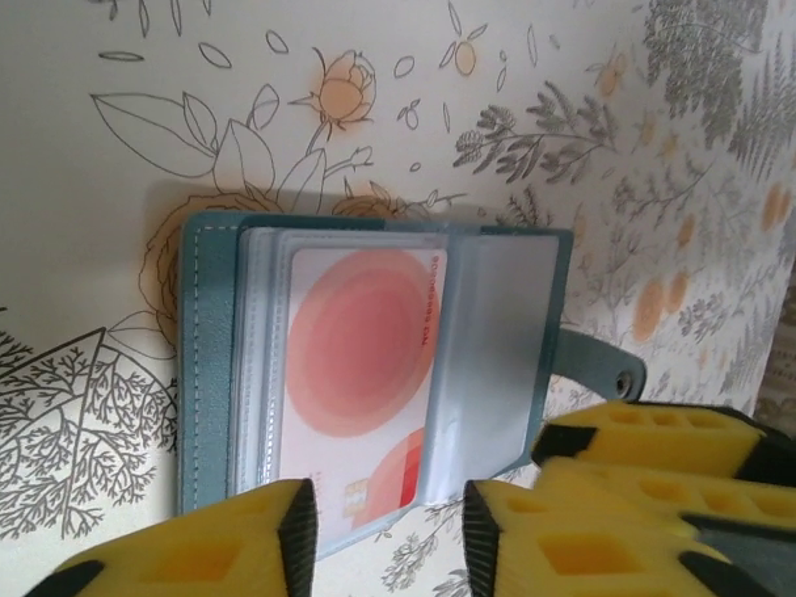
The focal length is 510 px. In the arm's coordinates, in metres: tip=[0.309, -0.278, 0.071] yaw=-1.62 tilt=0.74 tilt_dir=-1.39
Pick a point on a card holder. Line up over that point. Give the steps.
Card holder: at (255, 269)
Spot straight below the gripper: (270, 419)
Offset right in the picture ~ 0.000 m
Offset up in the picture ~ 0.038 m
Picture right, in the arm's axes = (cos(yaw), sin(yaw)) = (cos(-1.62), sin(-1.62)) = (-0.049, -0.999)
Picture up, in the arm's axes = (-sin(yaw), cos(yaw)) = (0.999, -0.049)
Move = offset right * picture right + offset up * picture up = 0.000 * (-0.049, -0.999) + 0.038 * (0.999, -0.049) = (0.038, -0.002) m
Target = tip + move = (0.309, -0.278) + (0.038, -0.002) = (0.347, -0.280) m
Distance to move = sqrt(0.038**2 + (-0.002)**2) = 0.038 m
Lined up before moving (within 0.02 m)? 0.038 >= 0.02, so no
